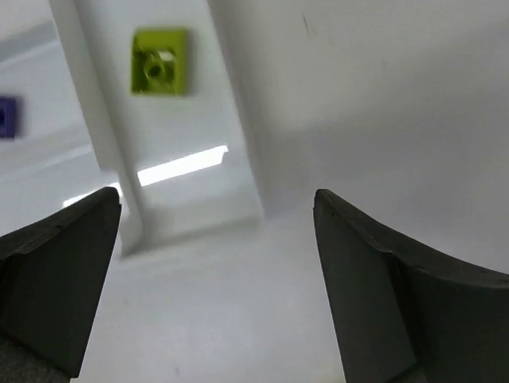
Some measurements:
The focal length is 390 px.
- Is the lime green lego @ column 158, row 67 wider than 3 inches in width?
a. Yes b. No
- b.
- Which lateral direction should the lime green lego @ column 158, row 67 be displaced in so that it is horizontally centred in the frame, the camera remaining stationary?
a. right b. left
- a.
